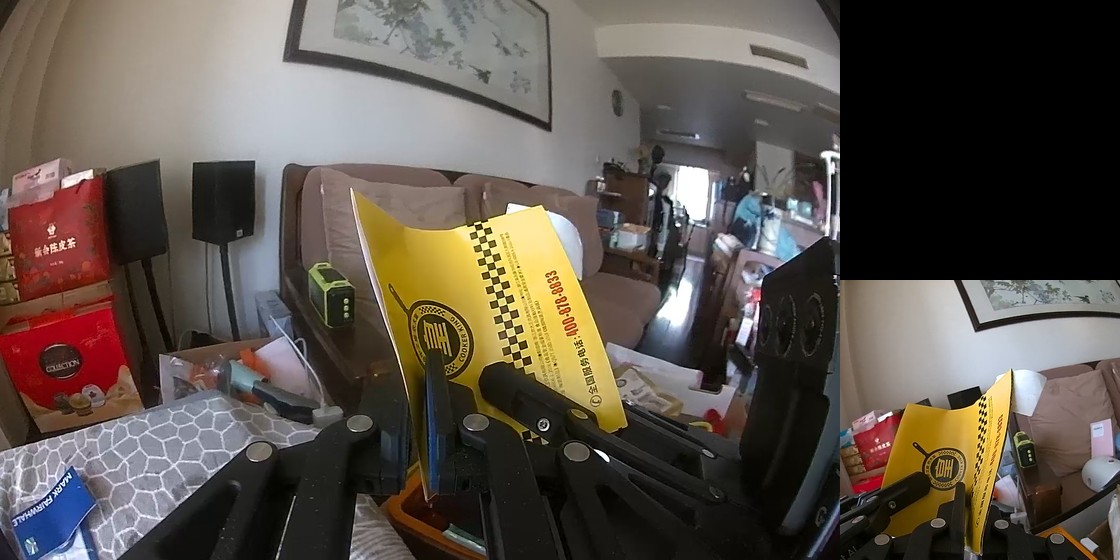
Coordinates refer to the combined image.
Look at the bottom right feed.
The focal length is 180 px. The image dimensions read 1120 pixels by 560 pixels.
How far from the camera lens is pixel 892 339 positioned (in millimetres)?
1081

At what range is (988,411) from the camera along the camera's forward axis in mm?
136

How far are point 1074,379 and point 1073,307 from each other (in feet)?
2.374

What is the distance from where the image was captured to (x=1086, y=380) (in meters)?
0.871

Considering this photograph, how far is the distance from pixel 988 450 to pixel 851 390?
118.4cm

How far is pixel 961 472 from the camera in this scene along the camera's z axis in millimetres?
133

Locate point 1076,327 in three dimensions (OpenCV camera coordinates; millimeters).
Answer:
(725, -707, 1092)

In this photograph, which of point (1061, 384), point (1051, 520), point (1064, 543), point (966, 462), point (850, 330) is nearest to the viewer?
point (1064, 543)

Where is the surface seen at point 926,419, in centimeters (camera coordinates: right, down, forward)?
(-4.8, -0.1, 15.8)

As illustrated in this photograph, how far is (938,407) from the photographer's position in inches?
44.86

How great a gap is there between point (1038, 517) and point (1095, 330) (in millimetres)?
1421

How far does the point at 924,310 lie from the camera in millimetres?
1072

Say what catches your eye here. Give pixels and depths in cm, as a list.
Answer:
- booklet (946, 445): 14.9 cm
- white sheet (1027, 392): 11.2 cm
- green speaker (1024, 453): 56.3 cm
- brown sofa (1117, 404): 86.0 cm

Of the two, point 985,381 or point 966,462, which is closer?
point 966,462

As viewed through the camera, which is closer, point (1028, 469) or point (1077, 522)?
point (1077, 522)

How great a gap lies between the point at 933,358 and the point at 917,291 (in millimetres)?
595

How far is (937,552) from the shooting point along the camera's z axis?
5.8cm

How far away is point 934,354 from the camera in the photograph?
1.109 metres
